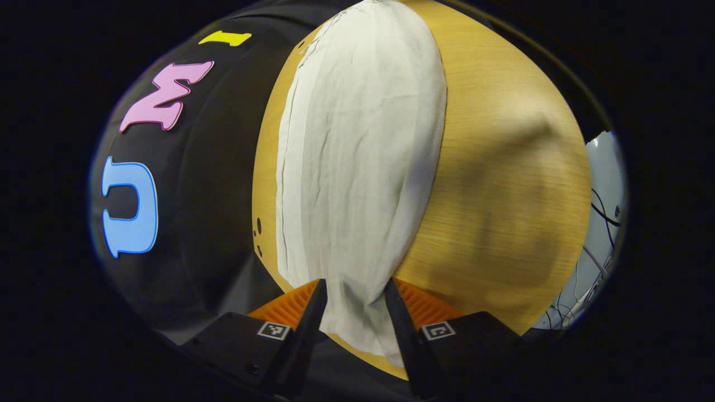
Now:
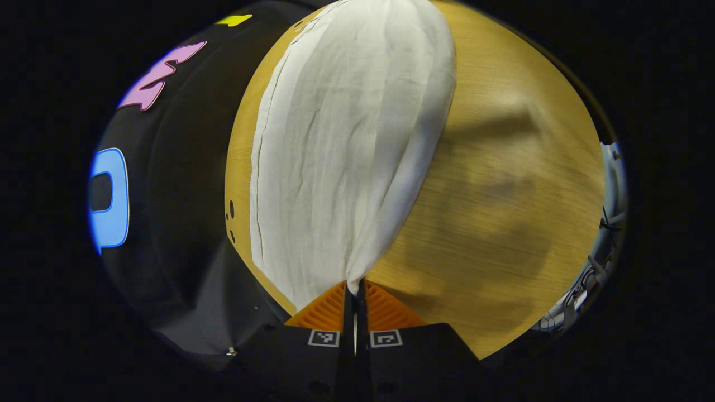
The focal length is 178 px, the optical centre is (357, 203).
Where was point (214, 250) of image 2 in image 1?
[242, 264]
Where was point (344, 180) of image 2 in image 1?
[355, 185]
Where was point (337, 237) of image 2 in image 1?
[352, 234]
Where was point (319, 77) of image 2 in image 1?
[328, 100]
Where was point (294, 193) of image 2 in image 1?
[316, 201]
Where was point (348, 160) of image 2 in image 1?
[356, 168]
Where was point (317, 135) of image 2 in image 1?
[331, 151]
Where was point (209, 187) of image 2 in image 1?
[236, 204]
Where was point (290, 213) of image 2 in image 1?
[312, 219]
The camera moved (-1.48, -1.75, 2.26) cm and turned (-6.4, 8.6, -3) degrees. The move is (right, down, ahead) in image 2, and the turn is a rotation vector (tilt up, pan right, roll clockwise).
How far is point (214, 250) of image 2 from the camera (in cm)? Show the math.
Match in image 1: (242, 264)
Lens distortion: too large to triangulate
Depth ≈ 49.0 cm
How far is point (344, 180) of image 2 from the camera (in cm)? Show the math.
Match in image 1: (355, 185)
Lens distortion: small
With the camera's turn undone = (355, 185) rotated by (6.4, -8.6, 3) degrees = (329, 163)
Parallax in y = 163 - 180 = -17 px
Pixels from centre = 163 - 203 = -40 px
Depth = (focal length · move down - pixels from centre · move ahead) / parallax = (178 · (-1.75) - (-40) · 2.26) / (-17) = (-311.5 - (-90.4)) / (-17) = -221.1 / (-17) = 13.0 cm
